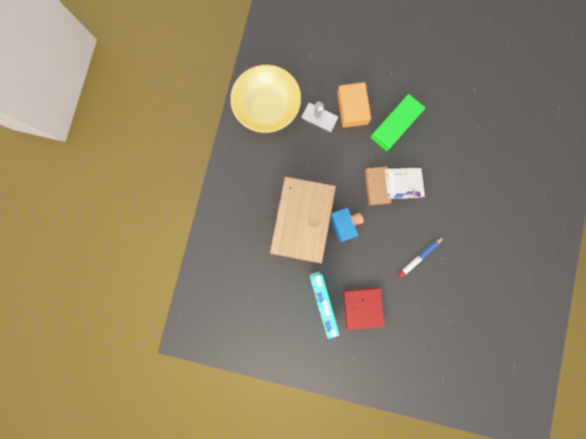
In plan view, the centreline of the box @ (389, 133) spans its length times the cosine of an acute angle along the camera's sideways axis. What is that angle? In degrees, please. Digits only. 48
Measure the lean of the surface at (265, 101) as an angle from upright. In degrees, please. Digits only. 90
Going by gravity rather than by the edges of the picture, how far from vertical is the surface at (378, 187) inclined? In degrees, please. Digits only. 90
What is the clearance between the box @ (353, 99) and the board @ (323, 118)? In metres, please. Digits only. 0.01
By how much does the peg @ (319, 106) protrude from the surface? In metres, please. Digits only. 0.04
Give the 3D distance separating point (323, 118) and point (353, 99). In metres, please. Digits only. 0.08
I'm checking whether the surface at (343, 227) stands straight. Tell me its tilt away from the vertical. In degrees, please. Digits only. 89
